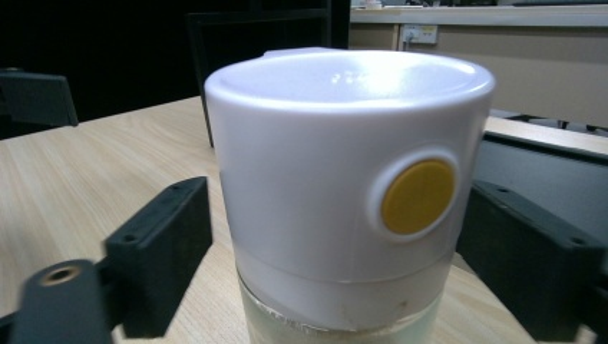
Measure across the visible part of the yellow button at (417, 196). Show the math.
Actual size ≈ 1.4 cm
Edges: (387, 227), (449, 165)
Size in the image = √((449 − 387)² + (227 − 165)²) = 88 px
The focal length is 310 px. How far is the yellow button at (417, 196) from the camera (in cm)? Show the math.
Depth = focal length × actual size / size in the image = 310 × 1.4 / 88 = 4.9 cm
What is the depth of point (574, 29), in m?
1.145
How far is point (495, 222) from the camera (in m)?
0.079
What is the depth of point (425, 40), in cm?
151.5
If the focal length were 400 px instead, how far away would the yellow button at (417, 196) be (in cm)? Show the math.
Depth = focal length × actual size / size in the image = 400 × 1.4 / 88 = 6.4 cm
